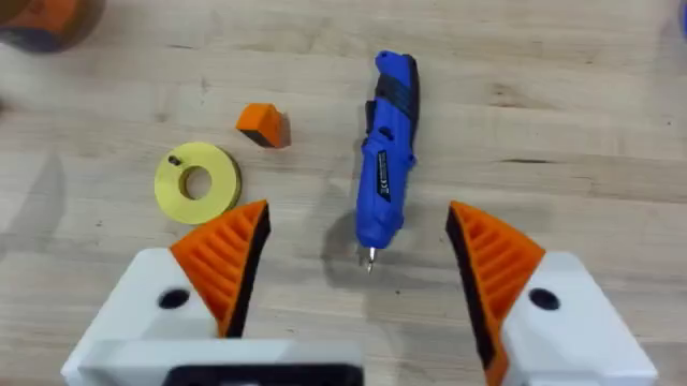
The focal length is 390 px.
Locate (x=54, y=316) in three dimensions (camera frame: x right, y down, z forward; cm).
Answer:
(-32.2, 14.3, 42.9)

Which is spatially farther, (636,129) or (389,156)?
(636,129)

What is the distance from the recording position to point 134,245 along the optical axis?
1.421 feet

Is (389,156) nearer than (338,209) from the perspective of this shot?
Yes

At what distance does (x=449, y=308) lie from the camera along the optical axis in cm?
41.7

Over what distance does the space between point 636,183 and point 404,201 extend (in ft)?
0.821

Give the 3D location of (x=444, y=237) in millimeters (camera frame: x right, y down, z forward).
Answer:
(104, 55, 422)

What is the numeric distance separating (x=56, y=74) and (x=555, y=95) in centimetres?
56.8

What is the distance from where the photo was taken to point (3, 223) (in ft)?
1.441

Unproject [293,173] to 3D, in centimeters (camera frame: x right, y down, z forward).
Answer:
(-6.0, -1.5, 43.5)

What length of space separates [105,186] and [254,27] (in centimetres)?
24.7

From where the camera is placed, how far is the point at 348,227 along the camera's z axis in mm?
427

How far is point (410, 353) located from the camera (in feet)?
1.358

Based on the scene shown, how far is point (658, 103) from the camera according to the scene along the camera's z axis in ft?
1.408

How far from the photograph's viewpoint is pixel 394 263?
1.387 feet

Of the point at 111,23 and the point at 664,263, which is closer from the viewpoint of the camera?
the point at 664,263

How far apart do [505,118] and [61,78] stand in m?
0.507

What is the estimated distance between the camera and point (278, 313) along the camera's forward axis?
0.422 metres

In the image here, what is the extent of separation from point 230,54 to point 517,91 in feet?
1.072

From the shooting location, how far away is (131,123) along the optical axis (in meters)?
0.445

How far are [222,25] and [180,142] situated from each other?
5.66 inches
